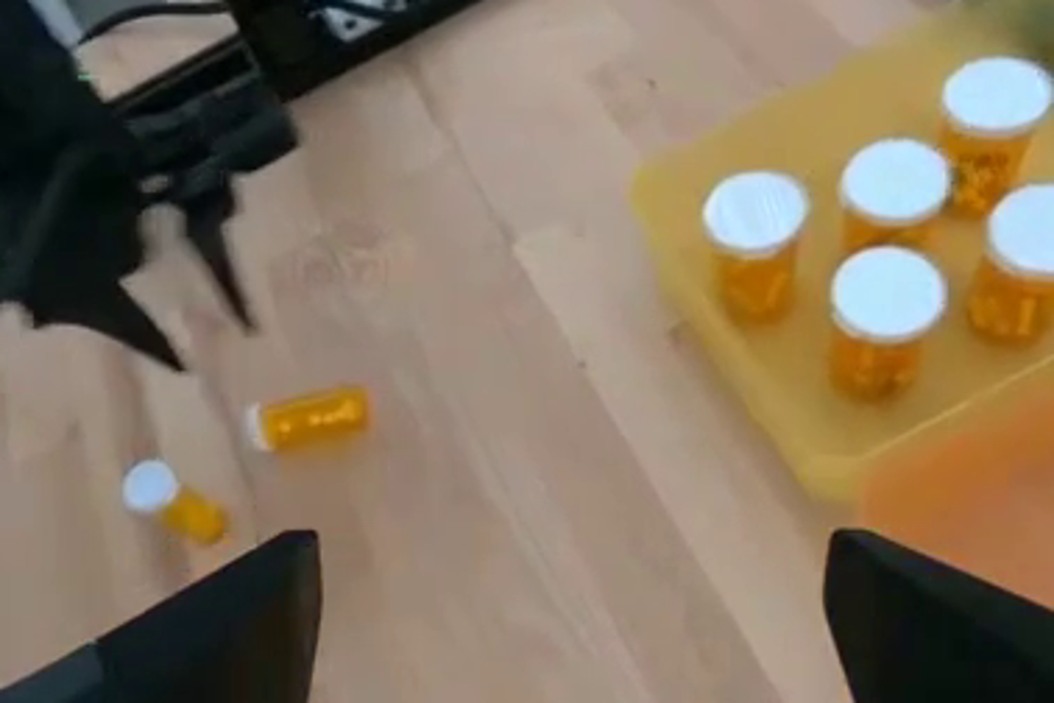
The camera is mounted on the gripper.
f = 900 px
### in this photo, which way does the bottle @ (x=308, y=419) have to slide to end up at the cap @ (x=890, y=294): right or left?
Right

### is a 3 centimetres opening between the fingers too small for the cap @ (x=890, y=294)? (Y/N)
Y

### With respect to the image's vertical axis, is the cap @ (x=890, y=294) displaced down or up from the bottle?
Up

